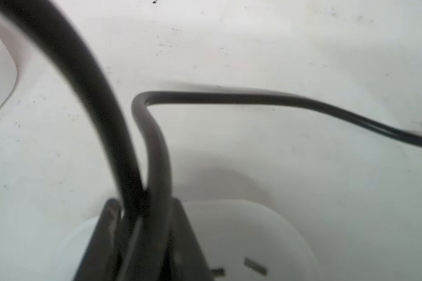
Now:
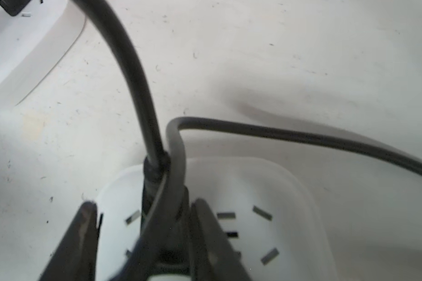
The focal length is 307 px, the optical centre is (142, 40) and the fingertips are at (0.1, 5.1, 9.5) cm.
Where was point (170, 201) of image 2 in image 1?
[156, 236]
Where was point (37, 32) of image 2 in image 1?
out of view
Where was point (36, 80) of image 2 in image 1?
out of view
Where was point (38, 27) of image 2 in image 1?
out of view
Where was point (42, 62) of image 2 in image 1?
out of view
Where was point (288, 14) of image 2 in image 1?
[229, 56]
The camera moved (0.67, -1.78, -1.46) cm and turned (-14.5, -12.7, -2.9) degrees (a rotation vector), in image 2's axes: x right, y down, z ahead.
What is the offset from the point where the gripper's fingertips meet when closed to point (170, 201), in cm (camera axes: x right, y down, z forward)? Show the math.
Match in image 1: (156, 236)
Lens distortion: small
With the camera's turn undone = (156, 236) rotated by (14.5, 12.7, 2.9) degrees = (213, 146)
Parallax in y = 146 - 201 = -55 px
Pixels from centre = 146 - 40 = 106 px
Depth = (focal length · move down - pixels from centre · move ahead) / parallax = (307 · (-1.78) - 106 · (-1.46)) / (-55) = (-546.46 - (-154.76)) / (-55) = -391.7 / (-55) = 7.1 cm
Right of the camera ≈ 0.6 cm
Down from the camera ≈ 3.5 cm
From the fingertips = (right, down, depth) - fingertips = (0.6, 3.5, 7.1) - (0.1, 5.1, 9.5) = (0.5, -1.6, -2.4) cm
Between the fingers? no
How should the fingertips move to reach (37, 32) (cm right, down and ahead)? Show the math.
Match in image 1: out of view, so can't triangulate
Depth ≈ 18.9 cm
Right of the camera = (x - centre x) · depth / focal length = (37 - 142) · 18.9 / 307 = -6.5 cm
Down from the camera = (y - centre y) · depth / focal length = (32 - 40) · 18.9 / 307 = -0.5 cm
From the fingertips = (right, down, depth) - fingertips = (-6.5, -0.5, 18.9) - (0.1, 5.1, 9.5) = (-6.6, -5.6, 9.4) cm
Between the fingers? no
